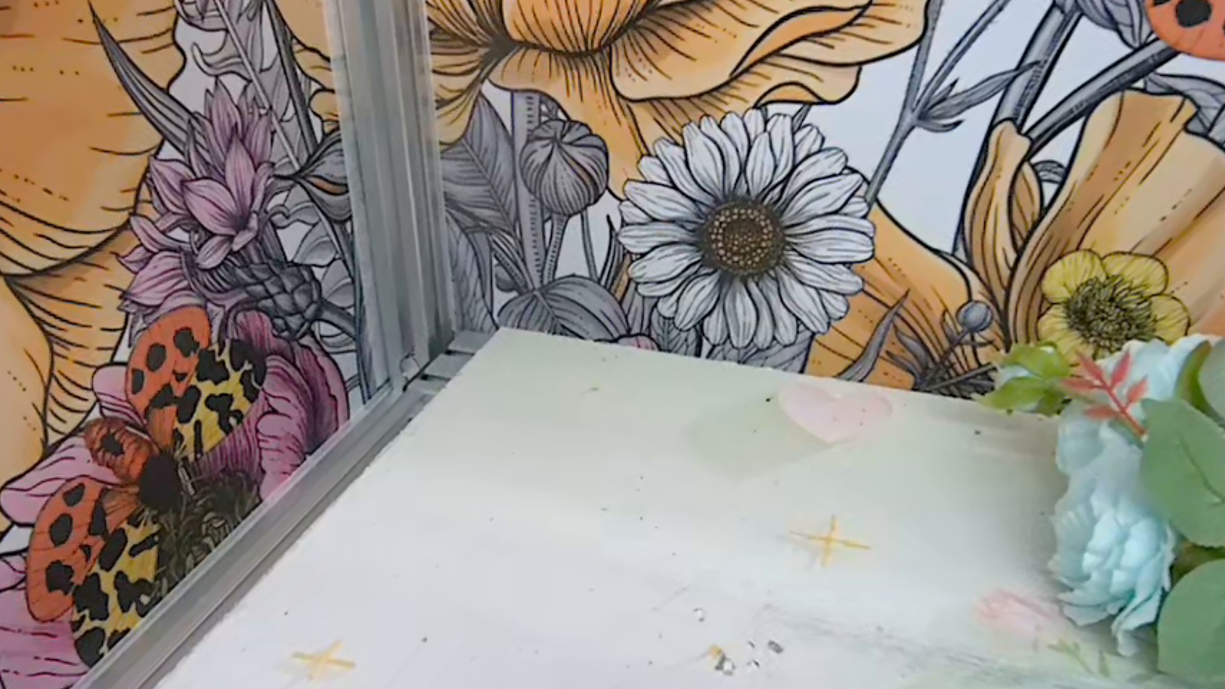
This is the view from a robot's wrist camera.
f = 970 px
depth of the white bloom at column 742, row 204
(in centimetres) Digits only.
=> 46.6
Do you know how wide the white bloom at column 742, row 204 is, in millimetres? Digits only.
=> 117
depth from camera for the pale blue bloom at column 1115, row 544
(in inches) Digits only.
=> 11.7
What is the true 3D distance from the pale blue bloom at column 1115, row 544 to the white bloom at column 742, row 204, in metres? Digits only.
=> 0.224
